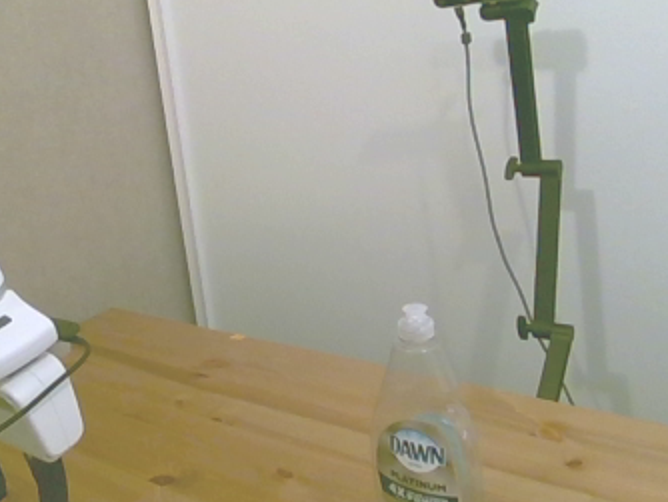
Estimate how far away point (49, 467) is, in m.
0.645
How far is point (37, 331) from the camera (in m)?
0.599
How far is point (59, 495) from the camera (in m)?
0.663
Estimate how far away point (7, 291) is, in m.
0.632
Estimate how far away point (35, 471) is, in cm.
64.1
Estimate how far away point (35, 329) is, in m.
0.600
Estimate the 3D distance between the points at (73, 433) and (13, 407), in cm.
5.1
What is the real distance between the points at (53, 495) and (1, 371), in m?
0.148
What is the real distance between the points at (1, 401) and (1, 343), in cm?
6.3
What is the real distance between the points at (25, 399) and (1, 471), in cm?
18.8
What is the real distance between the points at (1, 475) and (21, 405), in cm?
18.5
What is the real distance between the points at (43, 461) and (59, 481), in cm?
3.3
